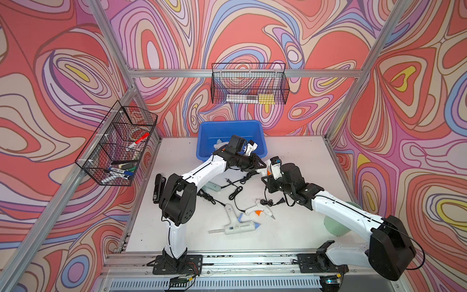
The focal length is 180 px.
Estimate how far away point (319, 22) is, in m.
0.78
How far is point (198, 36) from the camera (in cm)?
81.4
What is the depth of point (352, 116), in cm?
103.4
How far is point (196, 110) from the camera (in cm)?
111.4
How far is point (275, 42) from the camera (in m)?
0.84
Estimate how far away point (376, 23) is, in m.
0.77
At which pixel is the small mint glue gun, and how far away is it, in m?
(219, 142), 1.163 m
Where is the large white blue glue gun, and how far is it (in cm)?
(236, 226), 81.0 cm
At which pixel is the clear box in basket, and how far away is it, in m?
(230, 98), 0.838 m
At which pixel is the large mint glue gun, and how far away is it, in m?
(213, 186), 0.960 m
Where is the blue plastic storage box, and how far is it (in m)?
(211, 131), 1.165 m
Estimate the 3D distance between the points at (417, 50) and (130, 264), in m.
1.41
